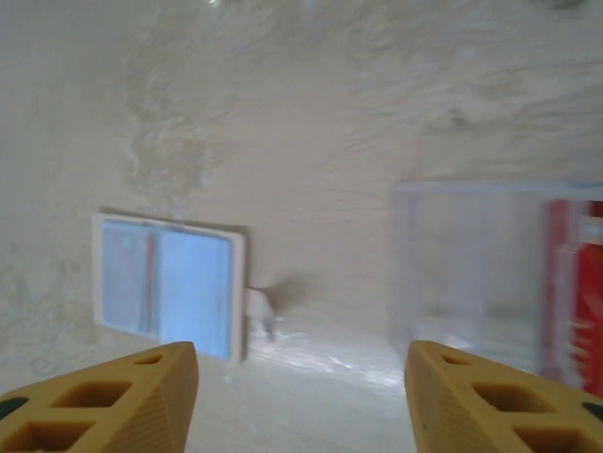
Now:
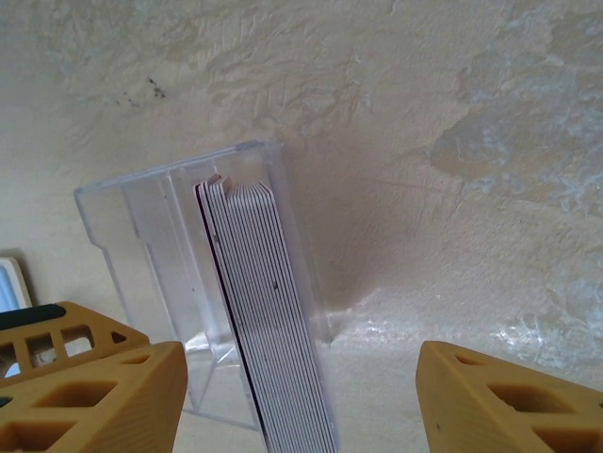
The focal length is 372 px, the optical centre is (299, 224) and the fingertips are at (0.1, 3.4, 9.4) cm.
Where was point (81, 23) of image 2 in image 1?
[399, 52]
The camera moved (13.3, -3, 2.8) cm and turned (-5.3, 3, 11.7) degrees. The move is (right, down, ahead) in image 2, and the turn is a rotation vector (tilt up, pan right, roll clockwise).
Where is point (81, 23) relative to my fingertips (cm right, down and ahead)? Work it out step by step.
In image 1: (399, 52)
Lens distortion: small
With the camera's turn undone = (399, 52) rotated by (5.3, -3, -11.7) degrees = (341, -5)
Shift in x = 341 − 81 = 260 px
Pixels from centre = 341 − 299 = 42 px
Depth = (focal length × move right − pixels from centre × move ahead) / shift = (372 × 13.3 − 42 × 2.8) / 260 = (4947.6 − 117.6) / 260 = 4830 / 260 = 18.6 cm
Right of the camera ≈ -11.0 cm
Down from the camera ≈ -10.2 cm
Offset = (right, down, depth) − fingertips = (-11.0, -10.2, 18.6) − (0.1, 3.4, 9.4) = (-11.1, -13.6, 9.2) cm
Between the fingers? no
